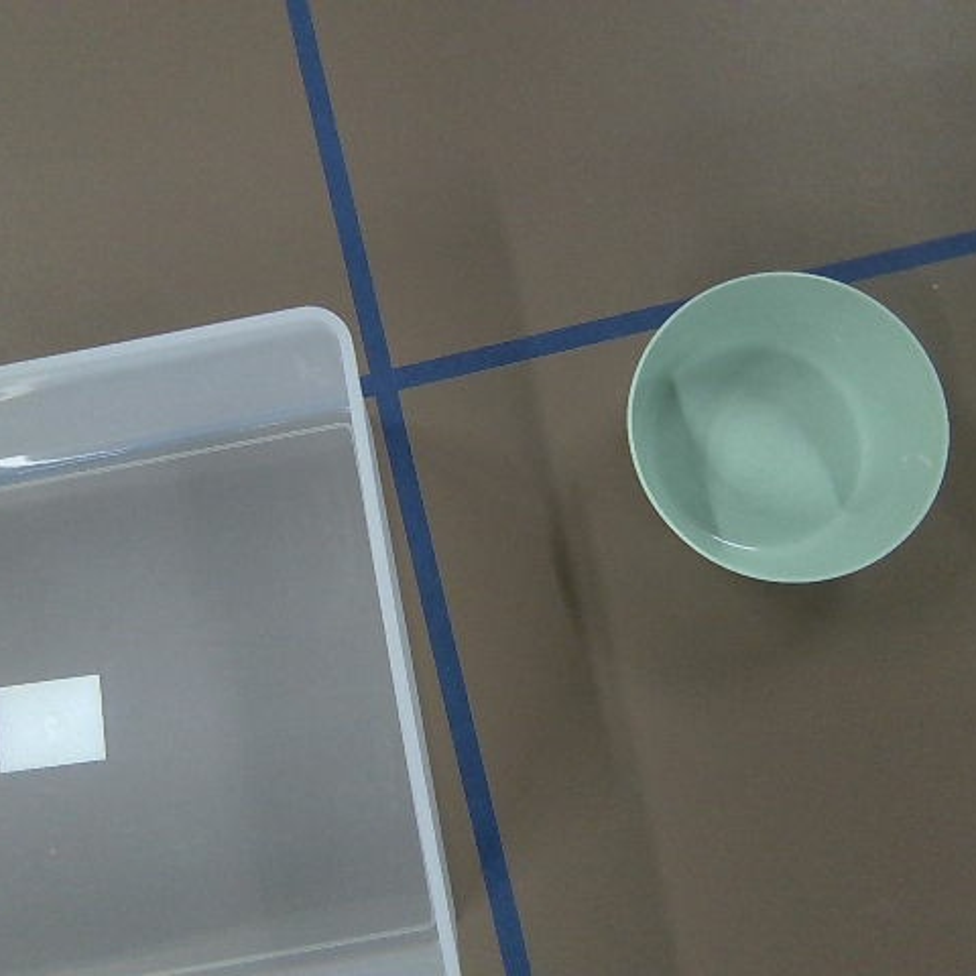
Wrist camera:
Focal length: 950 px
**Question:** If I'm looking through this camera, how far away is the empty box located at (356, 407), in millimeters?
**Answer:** 314mm

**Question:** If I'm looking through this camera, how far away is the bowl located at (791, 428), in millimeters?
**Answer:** 403mm

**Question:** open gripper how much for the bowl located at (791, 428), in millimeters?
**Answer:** 120mm

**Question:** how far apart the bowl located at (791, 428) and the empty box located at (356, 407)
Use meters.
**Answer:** 0.196m

